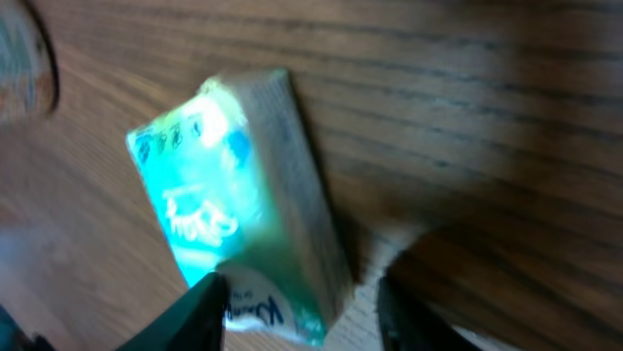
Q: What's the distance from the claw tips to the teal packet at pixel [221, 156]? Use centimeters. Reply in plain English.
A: It measures 4.8 centimeters.
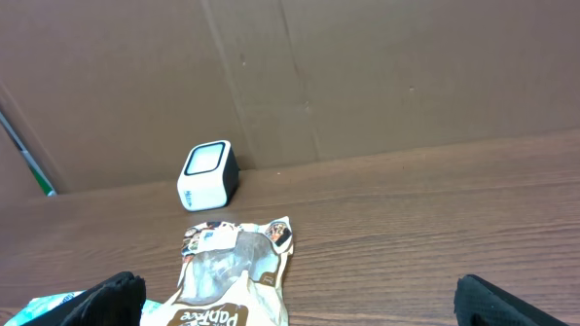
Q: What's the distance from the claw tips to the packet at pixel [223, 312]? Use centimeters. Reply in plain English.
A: It measures 22.8 centimeters.
